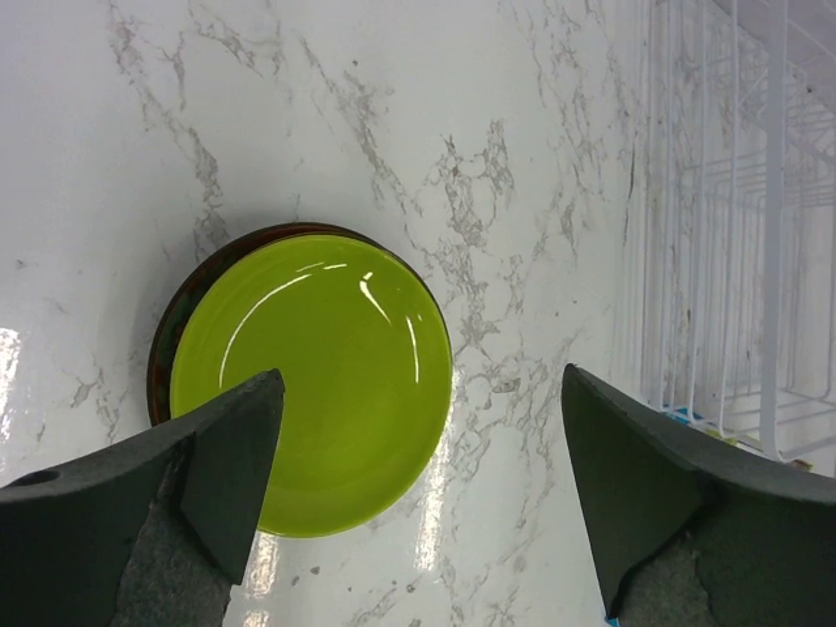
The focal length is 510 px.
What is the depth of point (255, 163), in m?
0.267
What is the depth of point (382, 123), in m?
0.307
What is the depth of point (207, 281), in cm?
23.5
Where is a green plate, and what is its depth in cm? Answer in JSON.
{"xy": [327, 310], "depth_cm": 27.8}
